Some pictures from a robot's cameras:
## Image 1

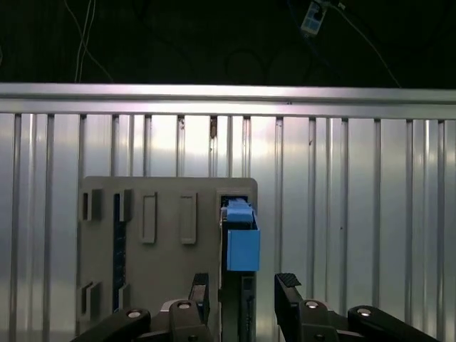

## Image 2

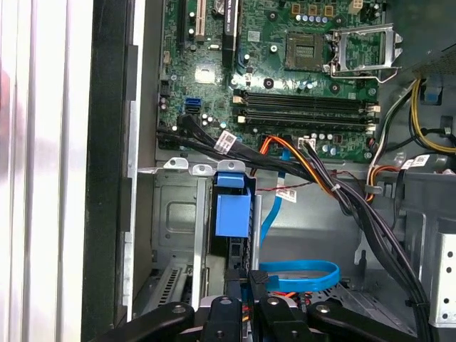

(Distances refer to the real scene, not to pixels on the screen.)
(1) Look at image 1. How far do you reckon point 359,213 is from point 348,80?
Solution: about 1000 mm
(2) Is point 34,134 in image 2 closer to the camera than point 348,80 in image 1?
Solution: yes
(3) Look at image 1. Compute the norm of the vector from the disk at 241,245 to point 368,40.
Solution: about 1302 mm
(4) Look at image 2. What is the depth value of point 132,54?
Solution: about 162 mm
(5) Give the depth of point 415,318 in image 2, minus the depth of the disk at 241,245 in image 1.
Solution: 30 mm
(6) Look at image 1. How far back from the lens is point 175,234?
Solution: about 330 mm
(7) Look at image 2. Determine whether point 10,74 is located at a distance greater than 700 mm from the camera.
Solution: no
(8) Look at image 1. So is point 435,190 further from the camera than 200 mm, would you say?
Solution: yes
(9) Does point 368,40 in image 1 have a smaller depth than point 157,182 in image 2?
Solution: no
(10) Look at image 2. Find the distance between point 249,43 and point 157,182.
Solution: about 190 mm
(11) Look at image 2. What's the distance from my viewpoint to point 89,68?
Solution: about 157 mm
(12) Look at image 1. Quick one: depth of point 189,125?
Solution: about 343 mm
